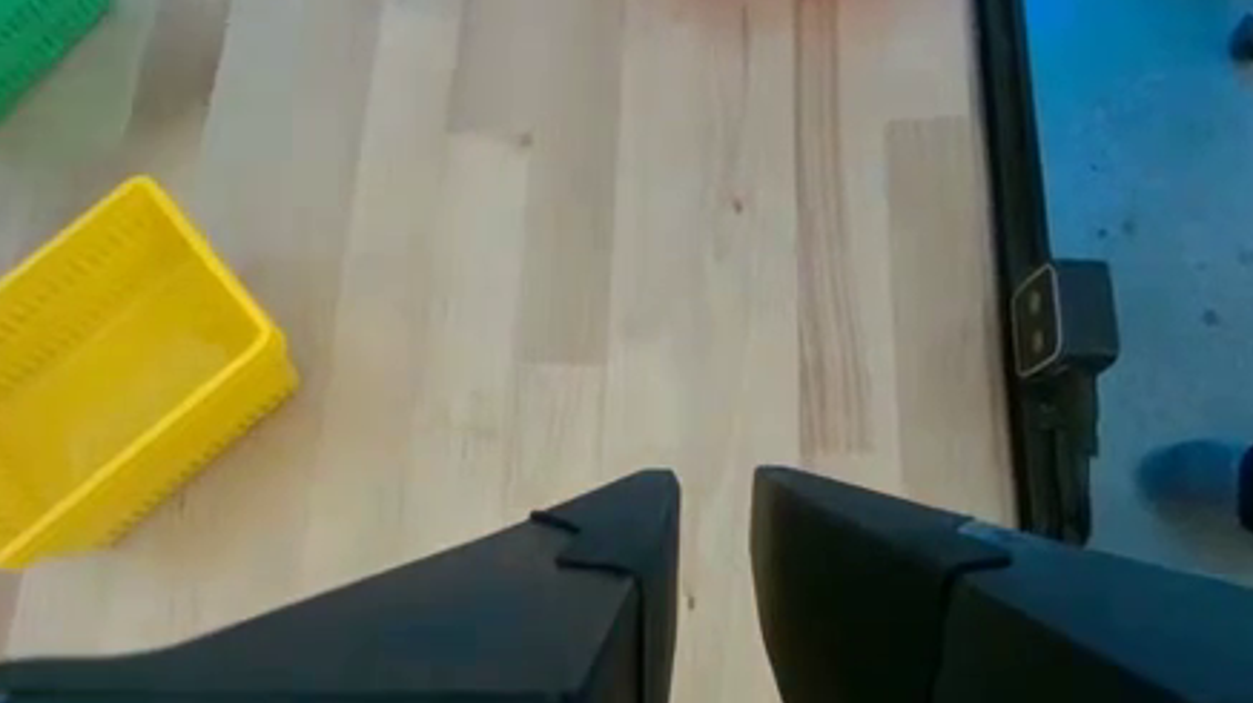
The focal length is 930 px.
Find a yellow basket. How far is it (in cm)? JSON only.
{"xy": [75, 394], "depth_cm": 47.2}
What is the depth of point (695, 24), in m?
0.527
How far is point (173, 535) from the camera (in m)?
0.457
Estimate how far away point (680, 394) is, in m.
0.460
